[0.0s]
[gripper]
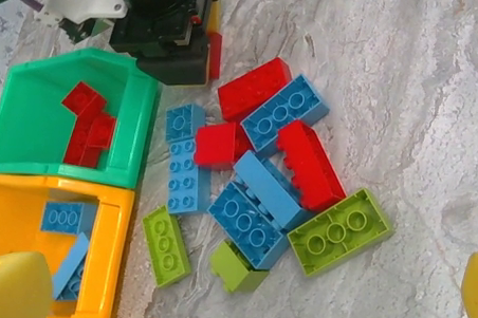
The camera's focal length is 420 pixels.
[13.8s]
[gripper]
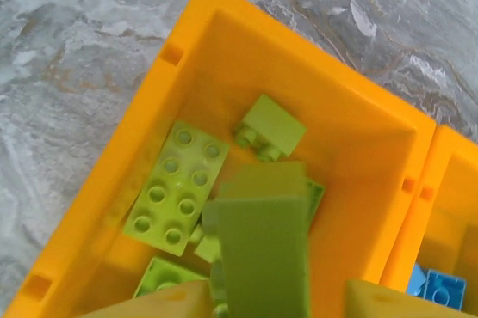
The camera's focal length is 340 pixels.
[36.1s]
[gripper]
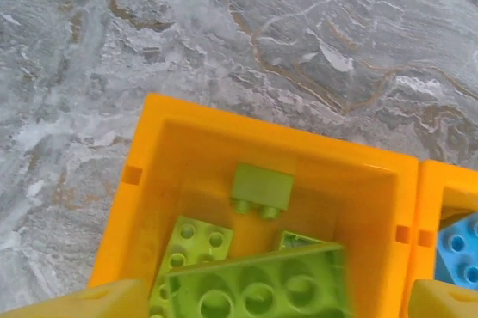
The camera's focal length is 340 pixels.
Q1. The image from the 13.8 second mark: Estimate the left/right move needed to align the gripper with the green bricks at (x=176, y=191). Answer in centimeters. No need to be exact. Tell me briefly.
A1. Should be 5 cm left.

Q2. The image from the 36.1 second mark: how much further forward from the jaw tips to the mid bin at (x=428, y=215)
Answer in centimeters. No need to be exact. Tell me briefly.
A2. Something like 5 cm.

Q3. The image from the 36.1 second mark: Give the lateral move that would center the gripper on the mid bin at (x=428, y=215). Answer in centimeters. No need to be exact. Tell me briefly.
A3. Something like 6 cm right.

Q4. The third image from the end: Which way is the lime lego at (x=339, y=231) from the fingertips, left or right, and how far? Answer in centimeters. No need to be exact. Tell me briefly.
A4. Close to 6 cm right.

